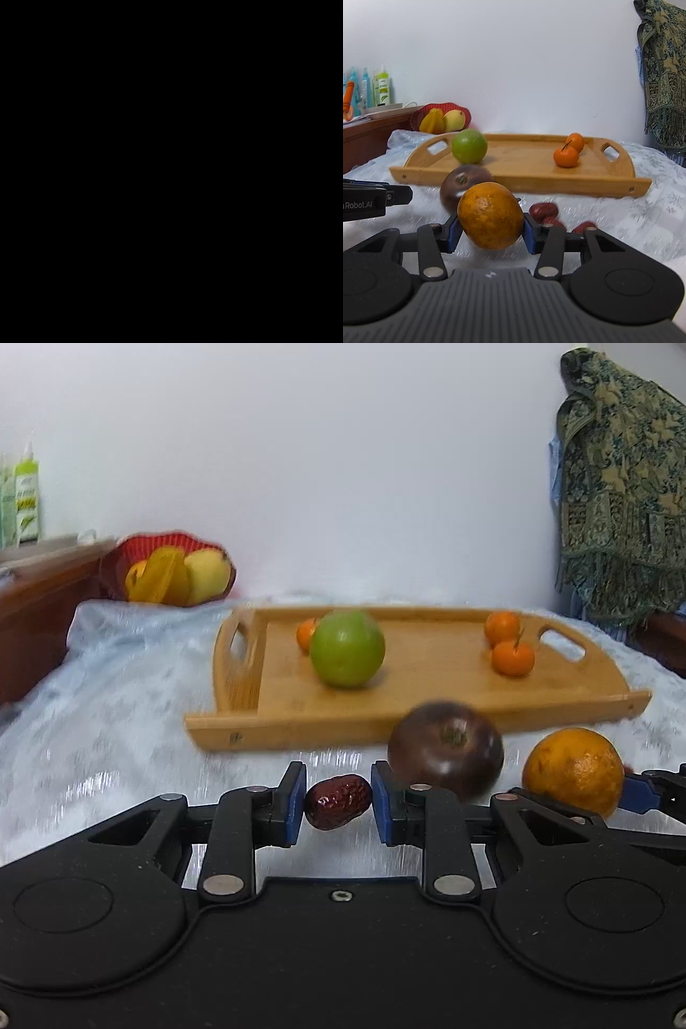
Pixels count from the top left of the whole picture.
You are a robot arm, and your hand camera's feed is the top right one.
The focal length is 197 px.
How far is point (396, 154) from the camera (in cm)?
46.7
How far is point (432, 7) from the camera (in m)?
0.643
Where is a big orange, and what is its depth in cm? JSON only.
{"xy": [491, 219], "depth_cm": 11.1}
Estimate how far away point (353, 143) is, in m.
0.430
